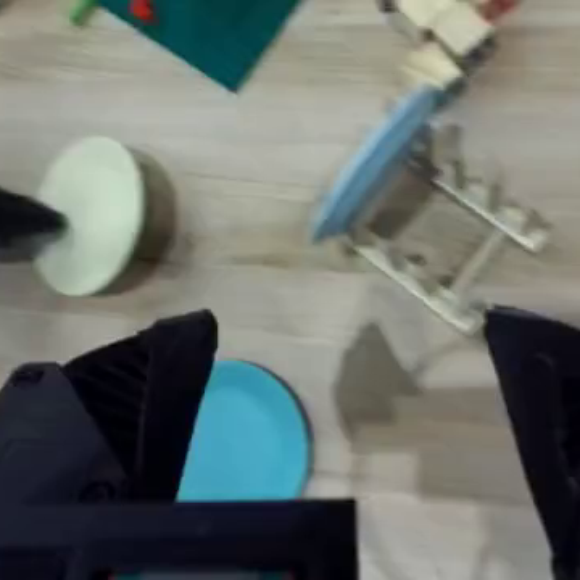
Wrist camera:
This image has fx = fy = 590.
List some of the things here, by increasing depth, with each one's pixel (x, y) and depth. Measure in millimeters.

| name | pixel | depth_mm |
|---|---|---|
| light blue plate | [381, 155] | 295 |
| wooden block | [429, 63] | 383 |
| wooden block | [459, 28] | 383 |
| light blue plate | [250, 440] | 389 |
| white round object | [97, 184] | 426 |
| green object | [224, 41] | 442 |

